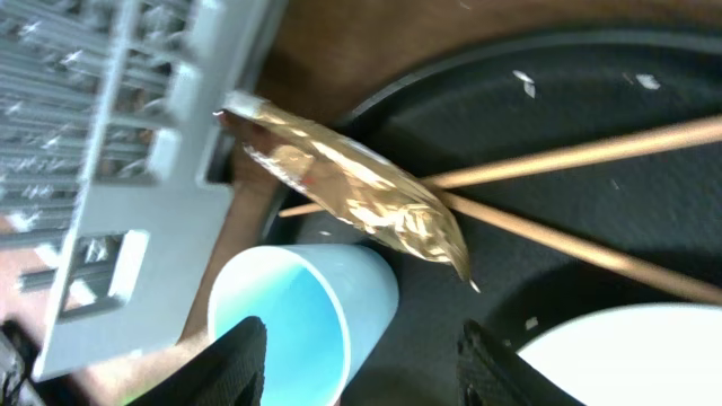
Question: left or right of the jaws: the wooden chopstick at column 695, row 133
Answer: right

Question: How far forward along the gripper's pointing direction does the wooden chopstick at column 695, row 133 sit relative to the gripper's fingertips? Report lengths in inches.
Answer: 3 inches

